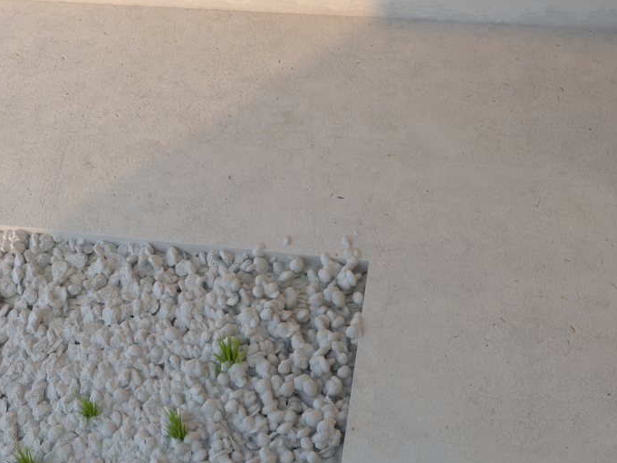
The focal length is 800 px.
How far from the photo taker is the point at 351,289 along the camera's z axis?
2200mm

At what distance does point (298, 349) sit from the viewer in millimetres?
2007

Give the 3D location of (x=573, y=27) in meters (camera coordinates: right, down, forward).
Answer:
(0.90, -0.69, 2.80)

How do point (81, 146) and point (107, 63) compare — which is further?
point (107, 63)

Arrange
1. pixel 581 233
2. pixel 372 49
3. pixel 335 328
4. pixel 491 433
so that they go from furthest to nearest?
pixel 372 49, pixel 581 233, pixel 335 328, pixel 491 433

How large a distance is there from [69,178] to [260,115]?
63 cm

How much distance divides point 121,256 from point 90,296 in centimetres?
17

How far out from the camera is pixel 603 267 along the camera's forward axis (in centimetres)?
215

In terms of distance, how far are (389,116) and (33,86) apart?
121 centimetres

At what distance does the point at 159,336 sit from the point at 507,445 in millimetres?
914

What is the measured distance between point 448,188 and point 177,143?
0.85m

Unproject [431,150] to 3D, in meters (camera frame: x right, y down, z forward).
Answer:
(0.37, -0.24, 2.45)

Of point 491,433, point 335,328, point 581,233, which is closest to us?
point 491,433

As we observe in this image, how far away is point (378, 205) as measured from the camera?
2322 mm

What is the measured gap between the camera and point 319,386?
198cm

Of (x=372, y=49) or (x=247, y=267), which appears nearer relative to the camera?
(x=247, y=267)

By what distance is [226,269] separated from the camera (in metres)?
2.22

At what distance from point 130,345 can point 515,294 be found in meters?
1.01

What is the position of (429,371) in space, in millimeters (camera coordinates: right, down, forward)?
(300, 347, 1965)

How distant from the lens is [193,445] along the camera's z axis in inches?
73.1

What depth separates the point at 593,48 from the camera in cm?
273

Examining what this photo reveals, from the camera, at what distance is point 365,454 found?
183 cm
